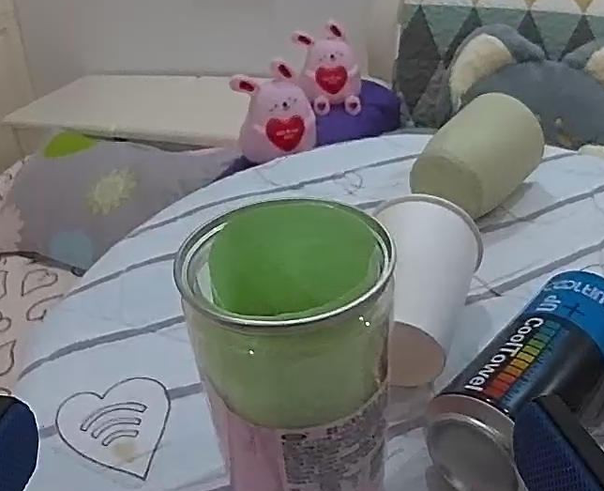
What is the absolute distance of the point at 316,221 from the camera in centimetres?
19.6

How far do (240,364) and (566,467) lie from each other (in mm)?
99

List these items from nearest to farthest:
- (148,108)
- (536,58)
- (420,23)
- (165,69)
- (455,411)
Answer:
(455,411) → (536,58) → (420,23) → (148,108) → (165,69)

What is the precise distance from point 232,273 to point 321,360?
4.9cm

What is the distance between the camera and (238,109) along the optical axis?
134.2cm

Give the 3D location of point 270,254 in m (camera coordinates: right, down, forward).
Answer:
(-0.011, 0.003, 0.201)

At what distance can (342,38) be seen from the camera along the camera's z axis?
993 mm

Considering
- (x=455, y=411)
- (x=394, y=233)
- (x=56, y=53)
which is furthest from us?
(x=56, y=53)

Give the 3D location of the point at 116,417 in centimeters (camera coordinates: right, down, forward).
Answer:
(-9.7, 9.1, 28.4)

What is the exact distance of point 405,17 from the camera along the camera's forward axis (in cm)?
109.0

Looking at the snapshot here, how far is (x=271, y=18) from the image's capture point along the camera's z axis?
56.23 inches

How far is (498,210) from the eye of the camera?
434 millimetres

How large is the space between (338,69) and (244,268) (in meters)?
0.855

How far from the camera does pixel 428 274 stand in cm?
29.0

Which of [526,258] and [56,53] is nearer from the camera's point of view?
[526,258]

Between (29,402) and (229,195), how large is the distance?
9.63 inches

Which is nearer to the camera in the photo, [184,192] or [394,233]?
[394,233]

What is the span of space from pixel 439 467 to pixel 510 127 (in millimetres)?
276

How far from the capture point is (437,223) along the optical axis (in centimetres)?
31.0

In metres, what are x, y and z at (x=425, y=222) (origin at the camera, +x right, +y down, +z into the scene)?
(0.067, -0.013, 0.311)

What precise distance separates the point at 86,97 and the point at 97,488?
1.529 meters

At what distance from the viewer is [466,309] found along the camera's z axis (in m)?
0.343

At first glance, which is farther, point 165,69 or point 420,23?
point 165,69
